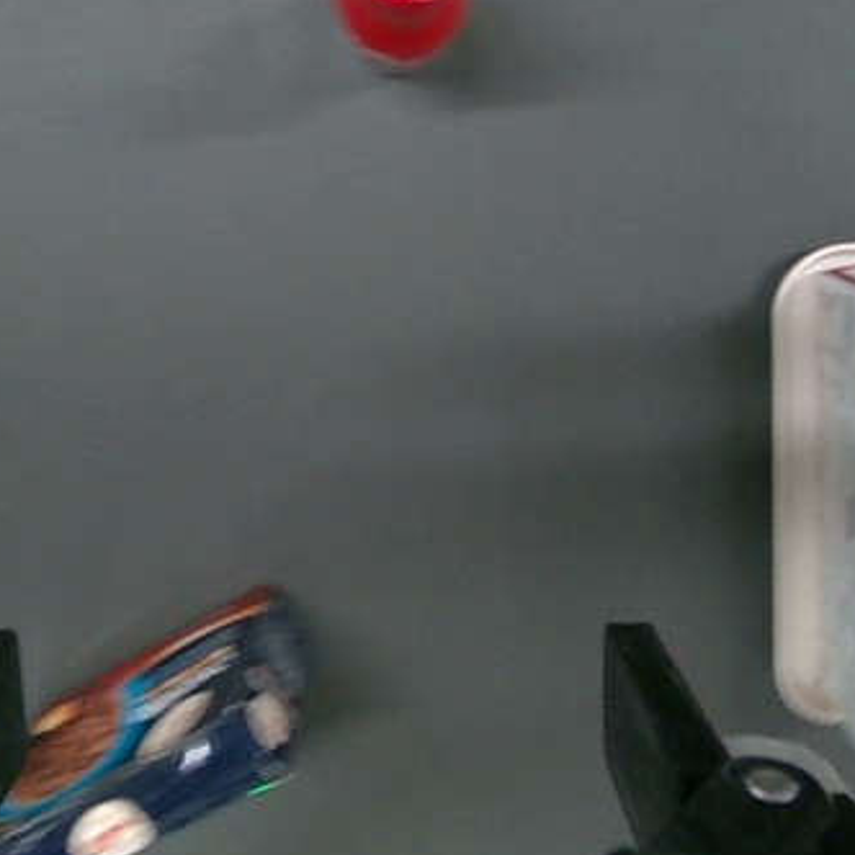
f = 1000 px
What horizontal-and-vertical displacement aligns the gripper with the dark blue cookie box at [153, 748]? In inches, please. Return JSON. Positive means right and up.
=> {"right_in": -3.7, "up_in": -8.1}
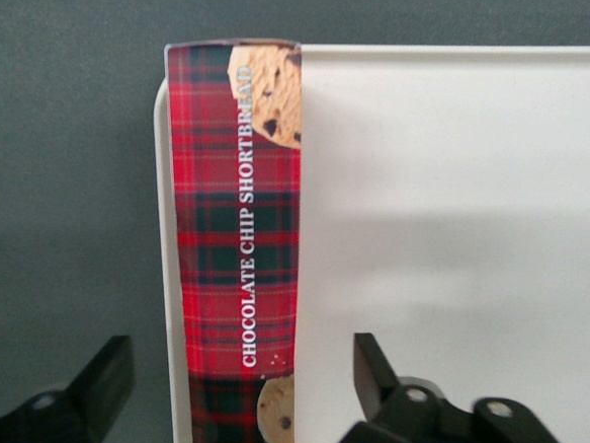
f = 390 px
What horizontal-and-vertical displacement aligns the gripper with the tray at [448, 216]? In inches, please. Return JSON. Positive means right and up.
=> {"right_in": 4.4, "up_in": 1.6}
